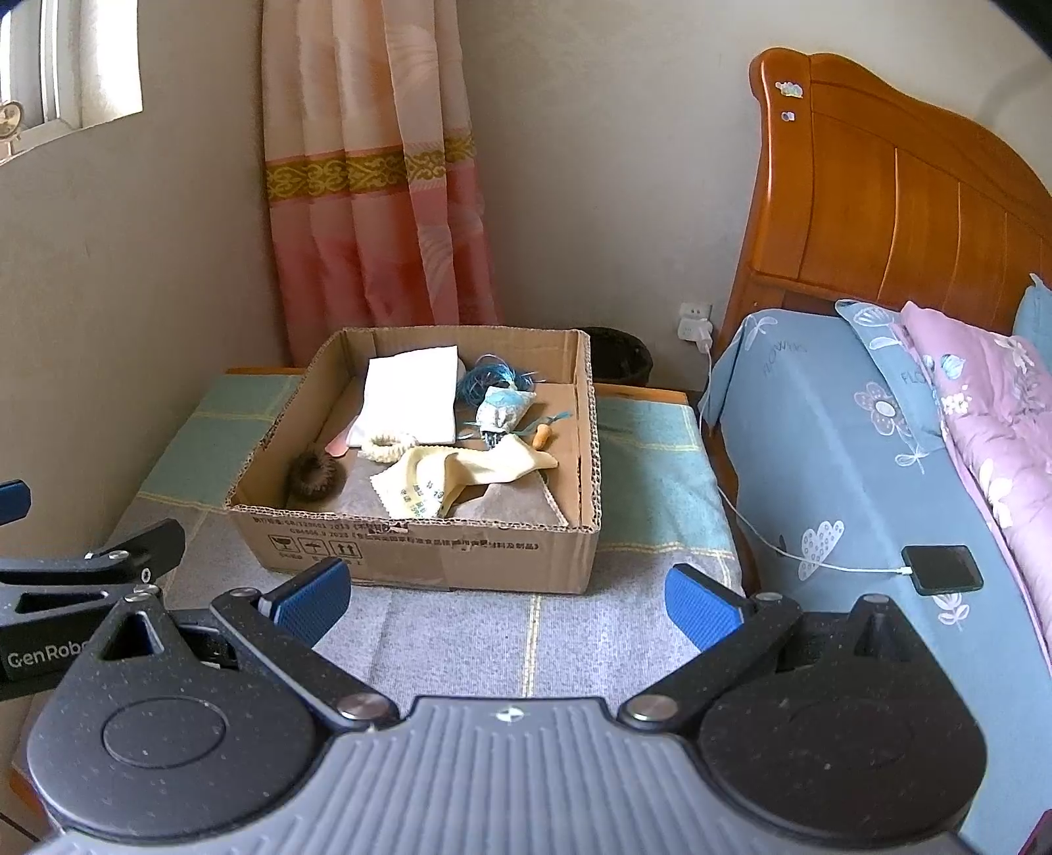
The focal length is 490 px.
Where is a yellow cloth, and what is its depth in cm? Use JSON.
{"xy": [425, 482], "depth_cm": 35.8}
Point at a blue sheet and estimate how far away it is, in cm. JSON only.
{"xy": [838, 485], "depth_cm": 60.9}
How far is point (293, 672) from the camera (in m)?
0.062
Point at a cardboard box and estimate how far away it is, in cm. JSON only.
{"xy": [414, 553], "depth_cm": 30.5}
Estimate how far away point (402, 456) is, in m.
0.377
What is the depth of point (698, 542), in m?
0.369
